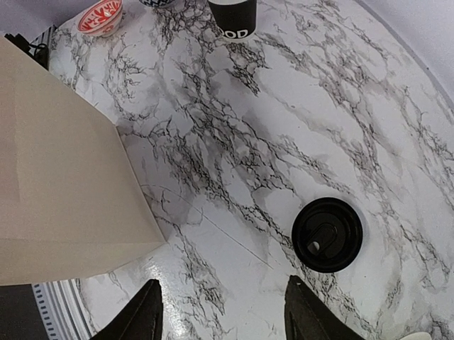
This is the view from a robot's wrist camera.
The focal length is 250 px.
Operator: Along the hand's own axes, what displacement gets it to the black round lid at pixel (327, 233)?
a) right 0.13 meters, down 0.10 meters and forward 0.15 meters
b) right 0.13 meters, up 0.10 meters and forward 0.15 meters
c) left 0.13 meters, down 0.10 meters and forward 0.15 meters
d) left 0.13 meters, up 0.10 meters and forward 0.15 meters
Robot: a
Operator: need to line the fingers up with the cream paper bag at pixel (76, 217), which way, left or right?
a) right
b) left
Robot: b
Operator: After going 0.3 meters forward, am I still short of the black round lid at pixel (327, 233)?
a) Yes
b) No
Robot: b
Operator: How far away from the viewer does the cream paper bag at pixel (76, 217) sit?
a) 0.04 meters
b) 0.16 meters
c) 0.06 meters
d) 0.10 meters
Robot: b
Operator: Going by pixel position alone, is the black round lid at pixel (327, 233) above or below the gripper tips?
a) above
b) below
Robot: a
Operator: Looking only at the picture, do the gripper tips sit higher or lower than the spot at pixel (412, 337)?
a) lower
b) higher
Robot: b
